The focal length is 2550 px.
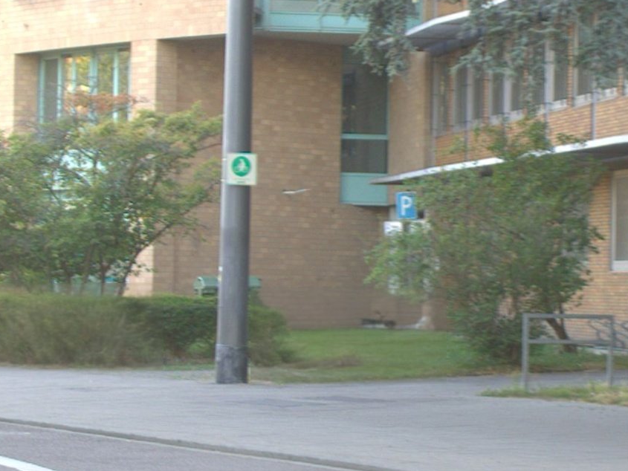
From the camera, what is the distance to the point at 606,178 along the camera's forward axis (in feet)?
126

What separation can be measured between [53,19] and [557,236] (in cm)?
2708

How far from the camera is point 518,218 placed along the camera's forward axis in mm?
35924

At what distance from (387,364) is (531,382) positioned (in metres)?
5.07

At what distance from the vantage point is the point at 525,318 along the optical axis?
118 feet

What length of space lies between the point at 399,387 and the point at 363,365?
10.5ft

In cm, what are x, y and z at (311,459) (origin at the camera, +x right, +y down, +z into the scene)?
(-2, 178, 2037)

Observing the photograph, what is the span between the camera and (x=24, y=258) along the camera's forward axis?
44553mm

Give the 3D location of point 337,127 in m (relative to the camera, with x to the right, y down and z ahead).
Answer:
(0.55, -2.58, 61.26)

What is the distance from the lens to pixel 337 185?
6121 centimetres

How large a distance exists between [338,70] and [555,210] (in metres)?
25.2

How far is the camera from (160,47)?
191 ft

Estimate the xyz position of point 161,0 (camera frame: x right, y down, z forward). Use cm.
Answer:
(-347, -532, 5809)

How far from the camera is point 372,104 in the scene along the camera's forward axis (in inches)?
2705

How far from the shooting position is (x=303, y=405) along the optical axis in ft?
90.2

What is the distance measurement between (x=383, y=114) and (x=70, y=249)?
2546cm

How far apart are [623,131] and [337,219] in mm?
15927

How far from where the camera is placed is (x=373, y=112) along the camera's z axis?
6834 cm
